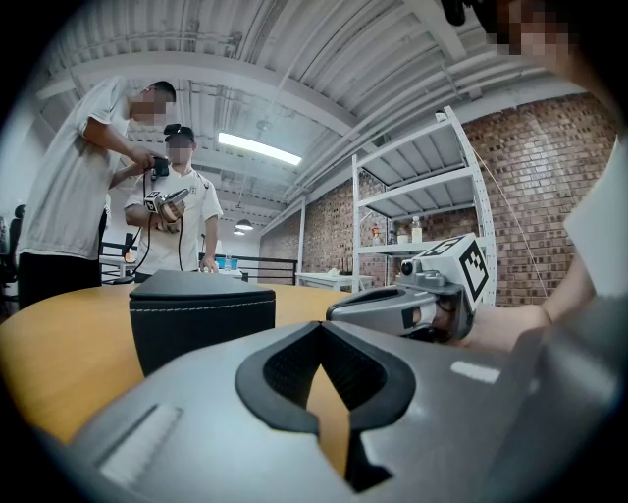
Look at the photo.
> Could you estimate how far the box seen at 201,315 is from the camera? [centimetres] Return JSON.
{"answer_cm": 14.6}
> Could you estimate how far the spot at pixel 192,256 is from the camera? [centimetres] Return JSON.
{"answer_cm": 79.7}
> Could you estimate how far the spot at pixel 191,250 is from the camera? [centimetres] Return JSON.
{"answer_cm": 78.3}
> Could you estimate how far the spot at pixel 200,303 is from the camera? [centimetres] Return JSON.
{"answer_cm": 14.9}
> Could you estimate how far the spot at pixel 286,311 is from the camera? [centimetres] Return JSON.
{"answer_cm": 45.7}
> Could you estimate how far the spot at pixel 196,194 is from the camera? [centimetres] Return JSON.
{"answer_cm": 75.0}
